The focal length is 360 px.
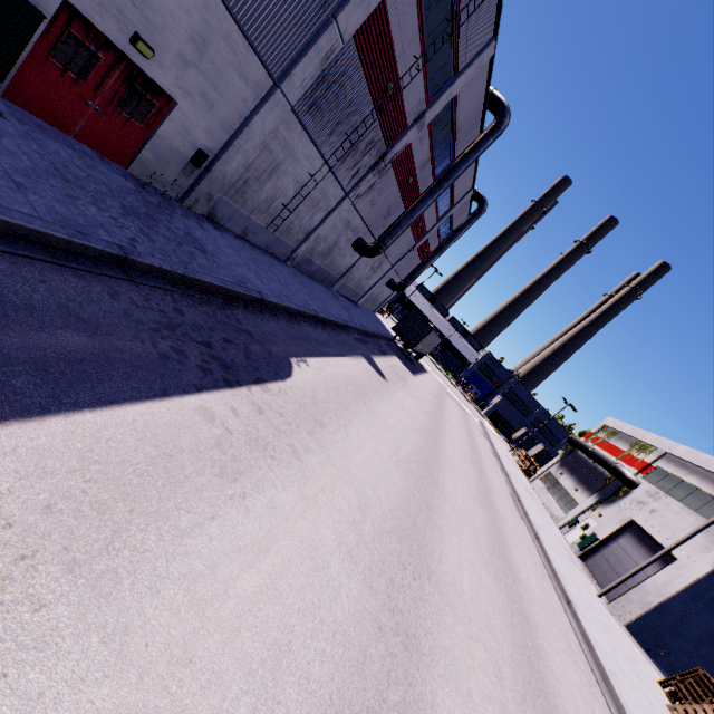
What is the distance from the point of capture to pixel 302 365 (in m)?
10.6

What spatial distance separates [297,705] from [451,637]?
12.8 ft

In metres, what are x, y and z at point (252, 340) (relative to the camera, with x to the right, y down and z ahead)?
(-2.63, -0.41, 9.02)

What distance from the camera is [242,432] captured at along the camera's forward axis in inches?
232

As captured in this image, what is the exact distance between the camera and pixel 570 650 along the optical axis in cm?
1045

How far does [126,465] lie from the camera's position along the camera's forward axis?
386cm

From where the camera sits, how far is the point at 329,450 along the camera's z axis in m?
7.88

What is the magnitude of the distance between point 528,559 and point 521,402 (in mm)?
68999

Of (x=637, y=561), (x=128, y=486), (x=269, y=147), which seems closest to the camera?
(x=128, y=486)

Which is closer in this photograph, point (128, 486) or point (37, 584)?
point (37, 584)

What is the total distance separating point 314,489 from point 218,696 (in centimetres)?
338

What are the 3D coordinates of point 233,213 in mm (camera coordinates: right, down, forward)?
(-4999, -5813, 14477)

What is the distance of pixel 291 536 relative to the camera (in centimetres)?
502

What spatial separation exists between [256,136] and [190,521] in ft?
40.8

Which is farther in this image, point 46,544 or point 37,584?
point 46,544

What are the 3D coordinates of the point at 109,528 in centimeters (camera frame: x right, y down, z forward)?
(-227, 157, 328)

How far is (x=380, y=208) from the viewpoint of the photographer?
23.2m

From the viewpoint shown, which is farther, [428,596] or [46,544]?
[428,596]

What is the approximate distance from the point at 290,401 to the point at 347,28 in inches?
468

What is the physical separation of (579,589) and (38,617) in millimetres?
21042

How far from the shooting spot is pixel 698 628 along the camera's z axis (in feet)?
58.8

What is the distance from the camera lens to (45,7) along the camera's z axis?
6812mm

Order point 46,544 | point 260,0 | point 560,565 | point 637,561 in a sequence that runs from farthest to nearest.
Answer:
point 637,561
point 560,565
point 260,0
point 46,544
